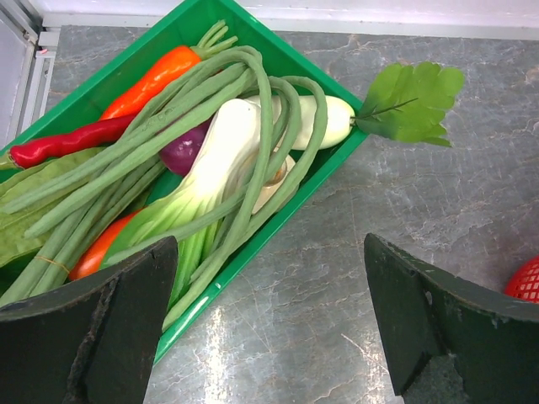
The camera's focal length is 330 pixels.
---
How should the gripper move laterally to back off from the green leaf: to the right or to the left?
left

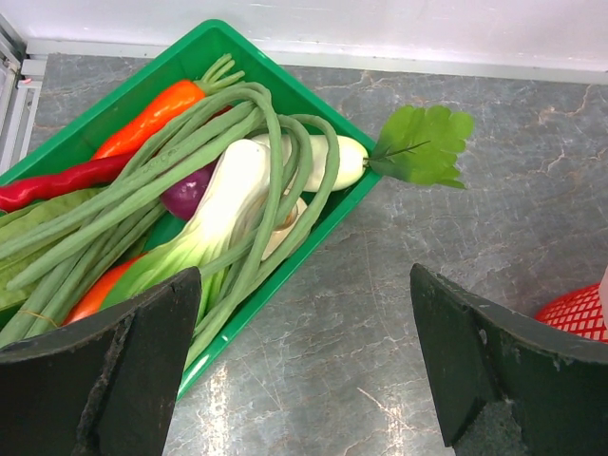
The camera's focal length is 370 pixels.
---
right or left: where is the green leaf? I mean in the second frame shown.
right

